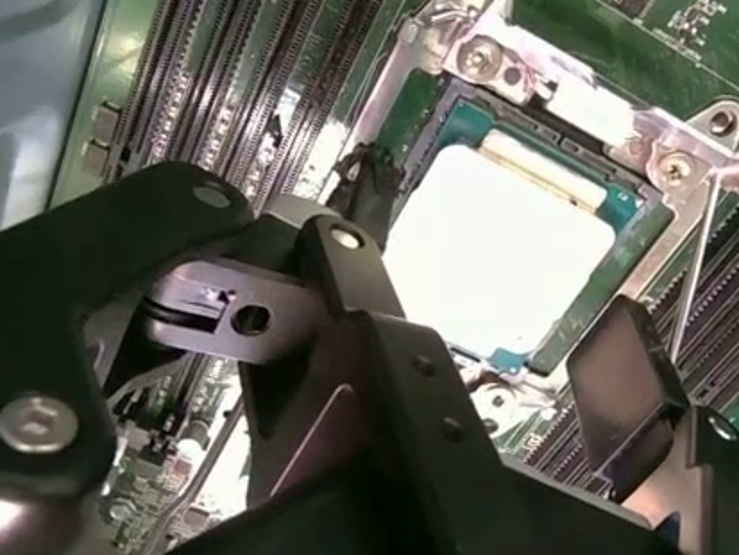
From the camera, how far is the spot at pixel (734, 56)?
Answer: Measured from the camera, the spot at pixel (734, 56) is 5.3 inches away.
Distance of the spot at pixel (611, 335) from the lens?
Answer: The camera is separated from the spot at pixel (611, 335) by 5.4 inches.
depth of the spot at pixel (473, 375)
Answer: The spot at pixel (473, 375) lies at roughly 6.8 inches from the camera.
Estimate the camera's range to the spot at pixel (607, 83).
Answer: Measured from the camera, the spot at pixel (607, 83) is 5.3 inches away.
What depth does the camera see the spot at pixel (330, 276) at?
Answer: The spot at pixel (330, 276) is at a depth of 4.1 inches.
